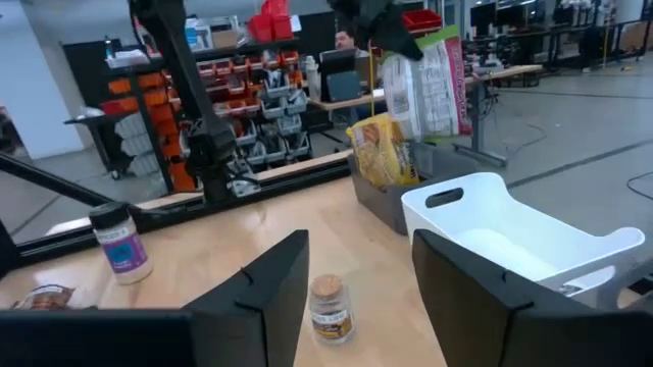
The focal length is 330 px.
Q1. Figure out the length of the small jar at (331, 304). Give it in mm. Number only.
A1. 64

